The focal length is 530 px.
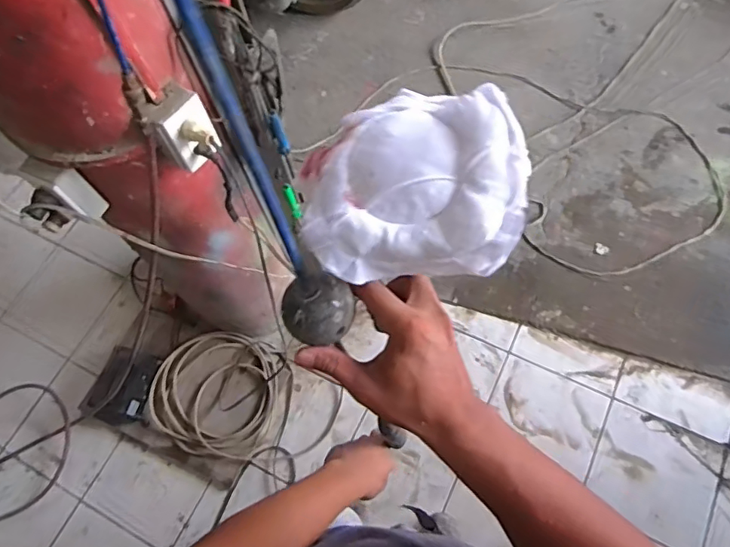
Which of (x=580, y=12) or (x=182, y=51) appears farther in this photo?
(x=580, y=12)

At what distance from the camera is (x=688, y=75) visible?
6.585 feet

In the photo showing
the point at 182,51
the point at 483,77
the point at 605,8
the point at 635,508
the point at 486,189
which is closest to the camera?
the point at 486,189

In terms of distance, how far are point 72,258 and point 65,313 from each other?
19.8 cm

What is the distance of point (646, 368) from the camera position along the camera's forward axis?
1567 millimetres

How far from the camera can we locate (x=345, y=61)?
2.299 meters

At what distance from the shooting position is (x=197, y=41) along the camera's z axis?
777 millimetres

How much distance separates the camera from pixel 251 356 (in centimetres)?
165.7

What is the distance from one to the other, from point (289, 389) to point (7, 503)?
906 mm

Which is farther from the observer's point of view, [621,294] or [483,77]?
[483,77]

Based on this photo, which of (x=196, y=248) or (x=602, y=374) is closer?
(x=196, y=248)

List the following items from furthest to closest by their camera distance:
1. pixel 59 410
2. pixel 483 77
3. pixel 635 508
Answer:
pixel 483 77
pixel 59 410
pixel 635 508

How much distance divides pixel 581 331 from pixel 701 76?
3.816 ft

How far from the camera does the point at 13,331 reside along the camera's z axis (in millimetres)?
1814

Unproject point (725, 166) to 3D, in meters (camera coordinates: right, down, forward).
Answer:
(1.242, -0.367, 1.830)

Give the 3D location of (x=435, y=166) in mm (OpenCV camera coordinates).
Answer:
(46, -71, 350)

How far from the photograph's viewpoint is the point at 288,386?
1.622 meters

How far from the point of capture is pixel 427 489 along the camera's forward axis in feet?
4.826

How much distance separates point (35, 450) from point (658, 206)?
214.6 centimetres

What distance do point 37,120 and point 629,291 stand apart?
5.261ft

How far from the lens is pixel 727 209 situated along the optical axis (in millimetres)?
1756

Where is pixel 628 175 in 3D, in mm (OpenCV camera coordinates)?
(918, -340, 1852)

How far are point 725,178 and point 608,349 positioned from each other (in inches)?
30.29
